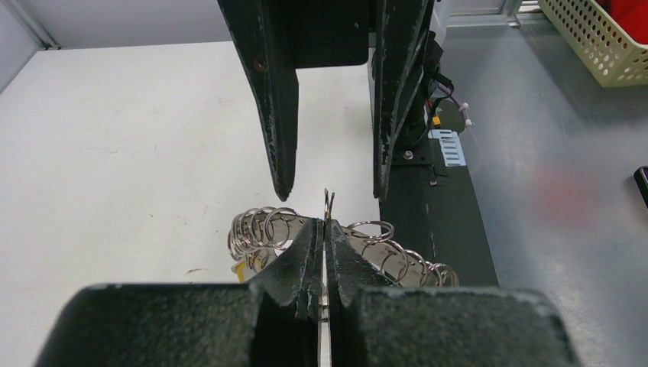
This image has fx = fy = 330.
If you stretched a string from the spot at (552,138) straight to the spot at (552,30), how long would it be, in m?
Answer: 0.307 meters
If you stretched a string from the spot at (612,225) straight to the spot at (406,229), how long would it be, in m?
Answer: 0.266 meters
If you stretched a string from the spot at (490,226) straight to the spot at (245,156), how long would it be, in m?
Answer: 0.349 meters
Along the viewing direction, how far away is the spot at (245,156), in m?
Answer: 0.490 meters
